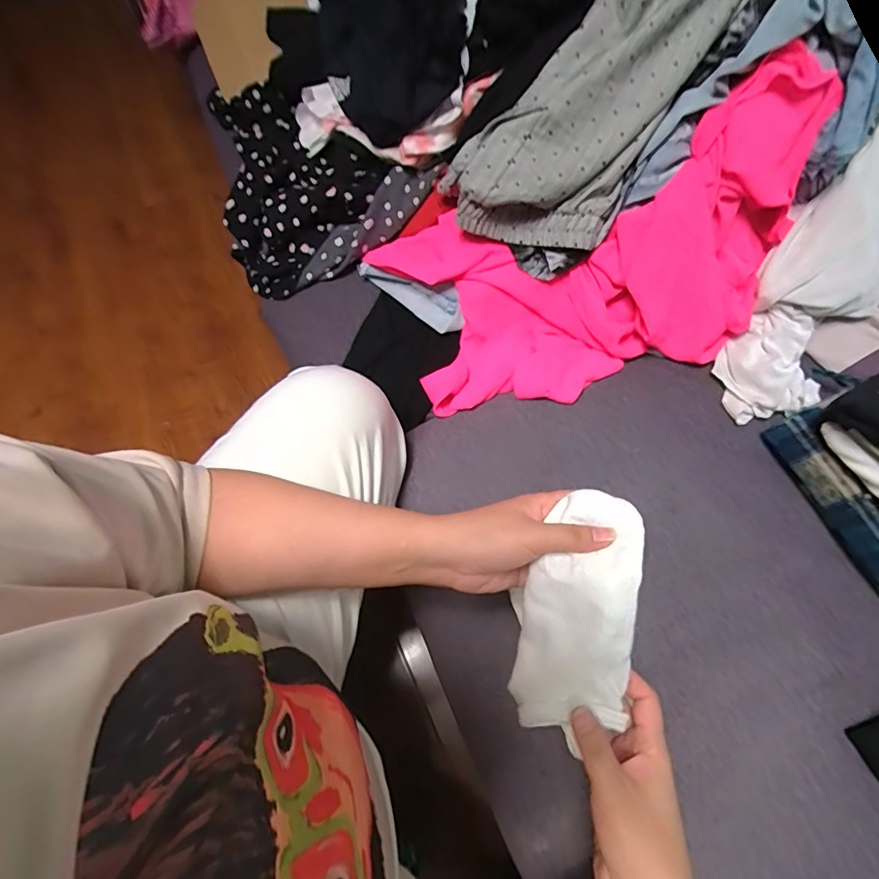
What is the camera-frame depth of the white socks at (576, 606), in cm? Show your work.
Opposite edges: (600, 490), (576, 758)
Actual span across the line of sight ≈ 20.4 cm
Span in the image = √((600 - 576)² + (758 - 490)²) = 269 px
Focal length ≈ 470 px
Distance from the camera = focal length · actual span / span in the image = 470 · 20.4 / 269 = 35.6 cm
